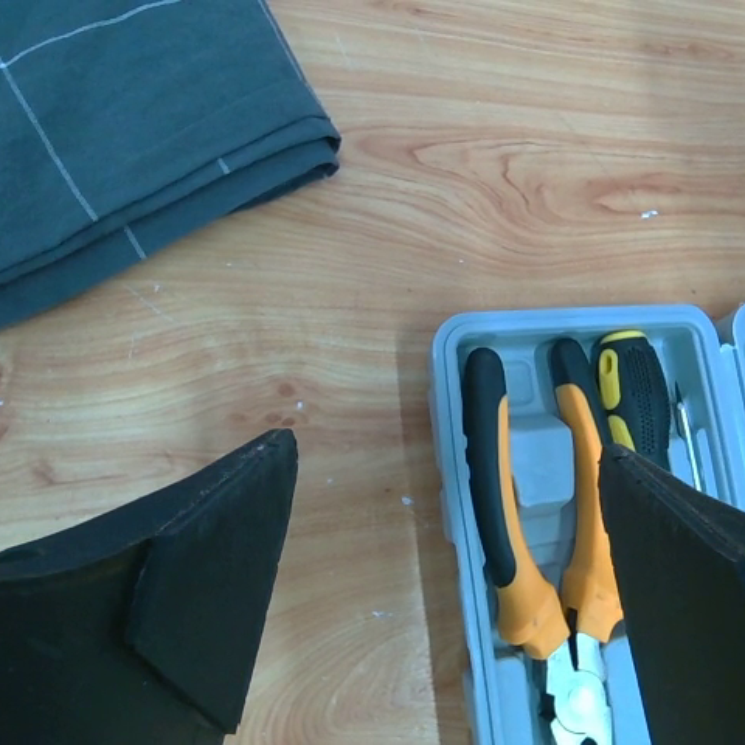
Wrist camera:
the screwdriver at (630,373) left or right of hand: right
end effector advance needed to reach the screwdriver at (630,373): 6.6cm
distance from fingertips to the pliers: 9.2cm
